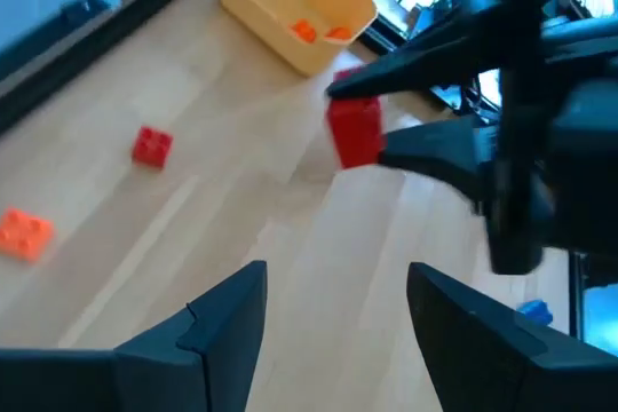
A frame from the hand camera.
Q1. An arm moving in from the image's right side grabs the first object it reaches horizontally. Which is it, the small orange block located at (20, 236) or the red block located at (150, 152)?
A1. the red block

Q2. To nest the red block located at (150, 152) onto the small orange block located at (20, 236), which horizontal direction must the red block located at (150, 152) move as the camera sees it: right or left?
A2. left

